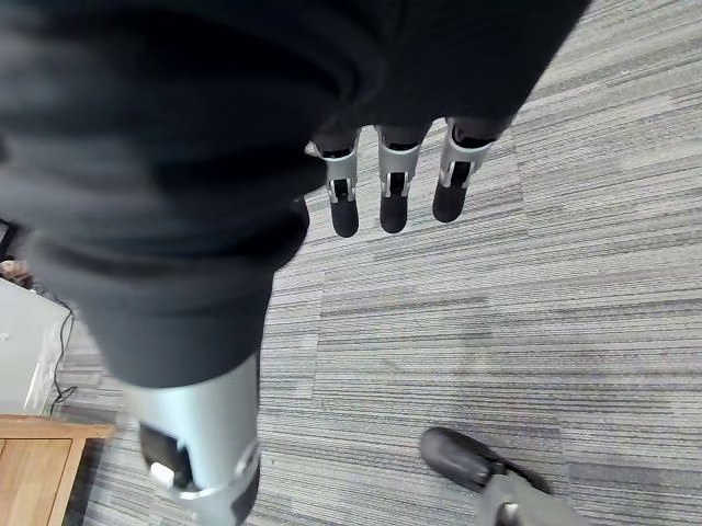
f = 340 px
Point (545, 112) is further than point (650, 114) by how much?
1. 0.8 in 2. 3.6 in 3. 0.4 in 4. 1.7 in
2
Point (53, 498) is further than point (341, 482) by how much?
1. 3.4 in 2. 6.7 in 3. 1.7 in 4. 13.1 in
2
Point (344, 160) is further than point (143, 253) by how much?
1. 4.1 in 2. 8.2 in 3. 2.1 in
1
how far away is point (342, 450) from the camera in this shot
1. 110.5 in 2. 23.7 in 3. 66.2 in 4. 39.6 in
2
